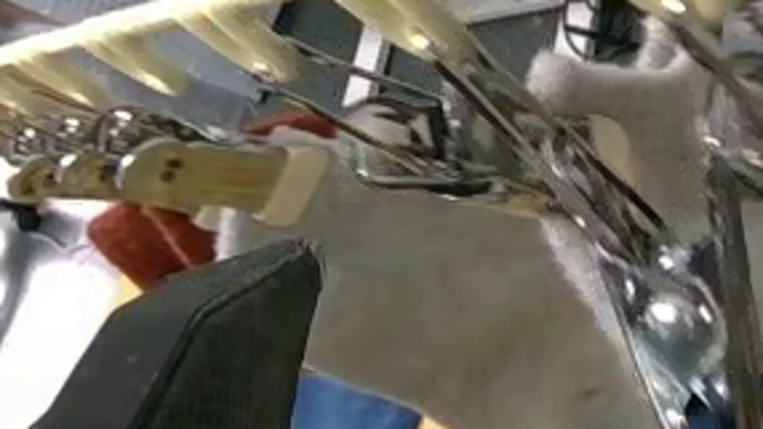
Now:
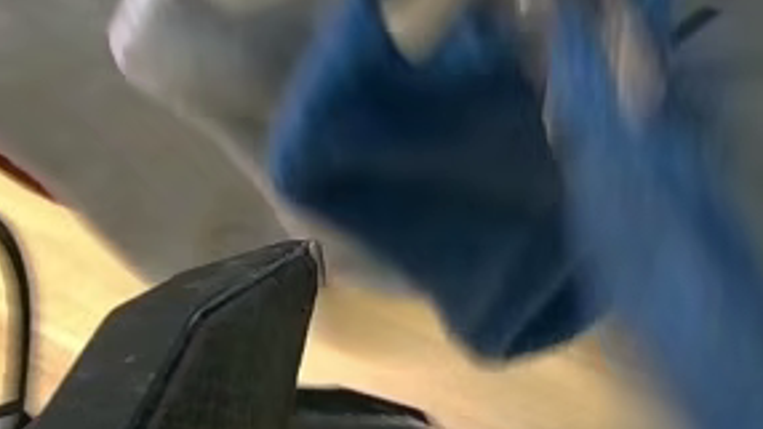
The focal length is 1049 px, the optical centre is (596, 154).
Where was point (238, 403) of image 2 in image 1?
on the gripper
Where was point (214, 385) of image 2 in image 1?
on the gripper
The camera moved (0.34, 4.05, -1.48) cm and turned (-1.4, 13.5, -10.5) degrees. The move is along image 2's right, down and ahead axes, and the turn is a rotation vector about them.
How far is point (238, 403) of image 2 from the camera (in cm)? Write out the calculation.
Match in image 1: it moves with the camera, so can't triangulate
Estimated depth ≈ 8.1 cm
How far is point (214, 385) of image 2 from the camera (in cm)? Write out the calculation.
Match in image 1: it moves with the camera, so can't triangulate
Estimated depth ≈ 7.6 cm
